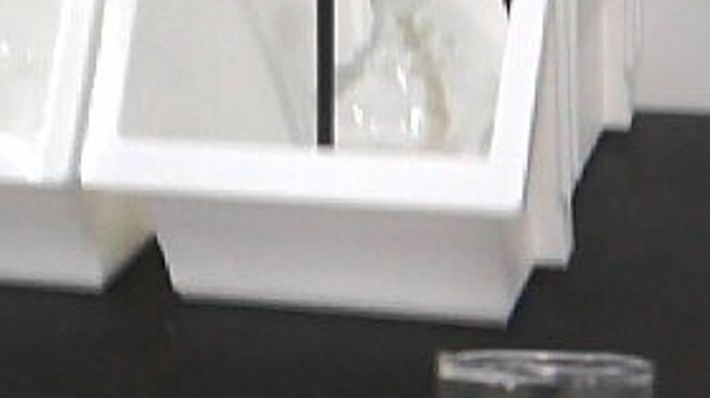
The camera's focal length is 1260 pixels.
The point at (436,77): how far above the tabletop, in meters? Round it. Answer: 0.05
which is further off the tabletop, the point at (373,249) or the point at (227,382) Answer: point at (373,249)
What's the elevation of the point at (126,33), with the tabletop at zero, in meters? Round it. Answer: 0.09
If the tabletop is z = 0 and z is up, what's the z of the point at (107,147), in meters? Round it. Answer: 0.06
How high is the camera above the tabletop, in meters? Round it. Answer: 0.22
